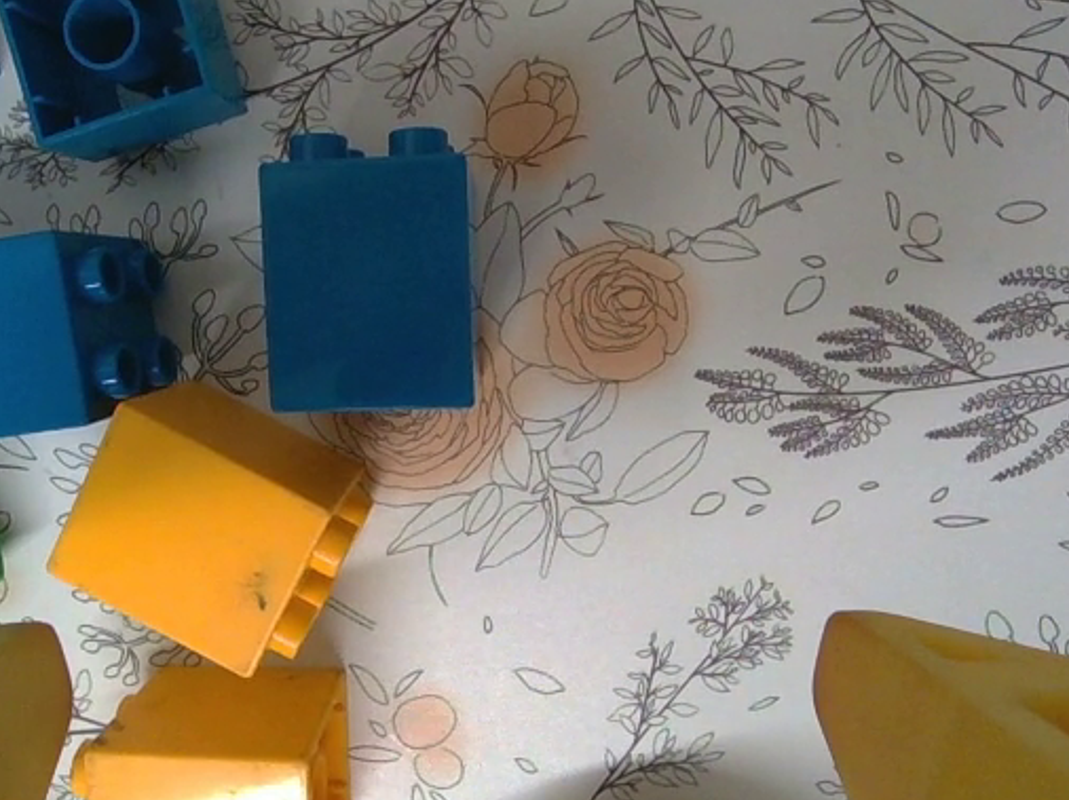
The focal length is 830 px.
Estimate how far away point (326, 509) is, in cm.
12.9
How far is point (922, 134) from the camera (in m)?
0.145
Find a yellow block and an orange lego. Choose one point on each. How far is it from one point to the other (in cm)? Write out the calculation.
Yellow block: at (212, 526), depth ≈ 13.0 cm
Orange lego: at (212, 758), depth ≈ 13.4 cm
Difference across the image ≈ 3.9 cm
Depth difference = 13.4 − 13.0 = 0.4 cm
Straight-line distance = √(difference across the image² + depth difference²) = √(3.9² + 0.4²) = 3.9 cm
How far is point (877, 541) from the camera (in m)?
0.152
